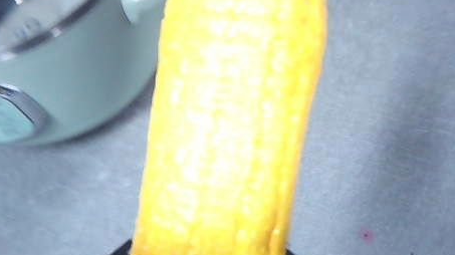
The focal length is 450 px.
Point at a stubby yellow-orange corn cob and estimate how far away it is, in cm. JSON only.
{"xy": [230, 140], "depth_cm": 10.8}
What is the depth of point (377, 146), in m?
0.392
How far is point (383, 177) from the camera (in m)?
0.381
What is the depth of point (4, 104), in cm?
32.5
